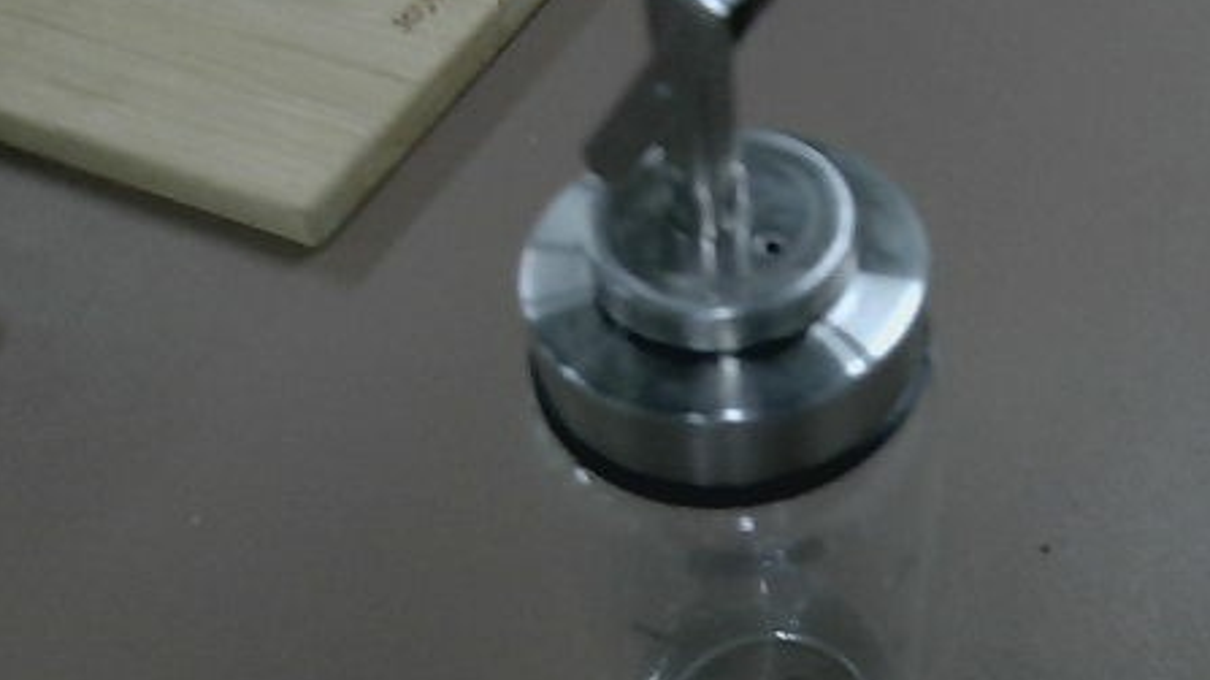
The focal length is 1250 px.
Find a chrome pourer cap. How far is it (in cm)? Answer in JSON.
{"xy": [724, 283], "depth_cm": 14.9}
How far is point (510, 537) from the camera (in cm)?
32.8
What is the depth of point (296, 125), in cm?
39.9
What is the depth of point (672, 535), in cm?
16.9
